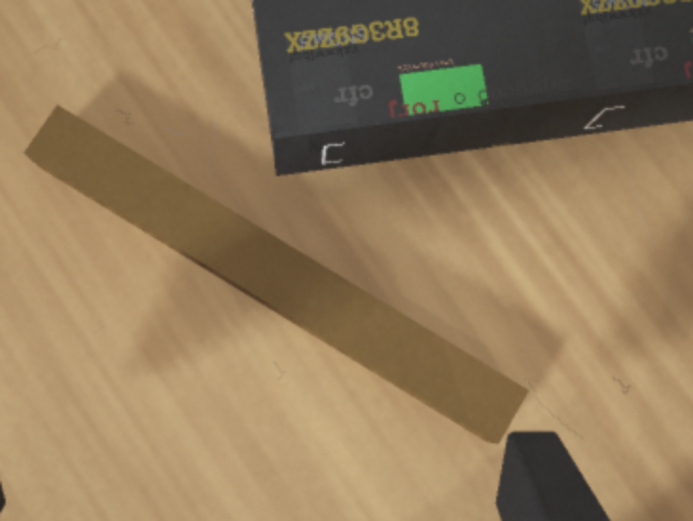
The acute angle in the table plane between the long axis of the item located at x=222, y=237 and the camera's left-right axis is 31 degrees.
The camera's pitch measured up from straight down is 13 degrees.
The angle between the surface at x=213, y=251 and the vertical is 90 degrees.
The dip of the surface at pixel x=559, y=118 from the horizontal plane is 90 degrees.
